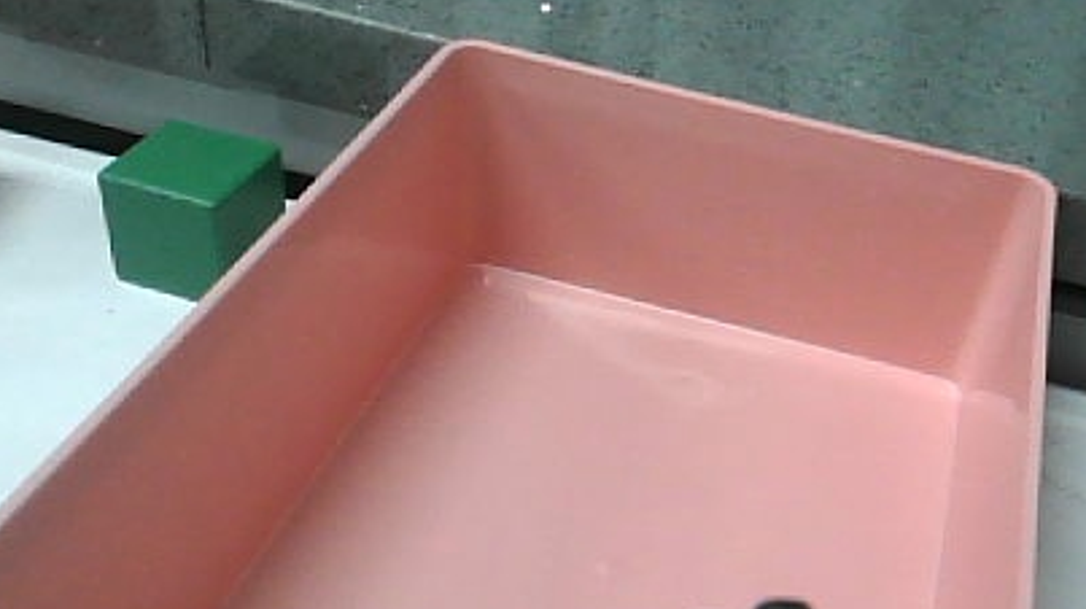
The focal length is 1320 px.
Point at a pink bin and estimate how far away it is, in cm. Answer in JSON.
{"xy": [599, 359], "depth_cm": 52.3}
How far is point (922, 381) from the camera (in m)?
0.54
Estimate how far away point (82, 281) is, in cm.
52.3
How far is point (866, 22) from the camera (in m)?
0.60
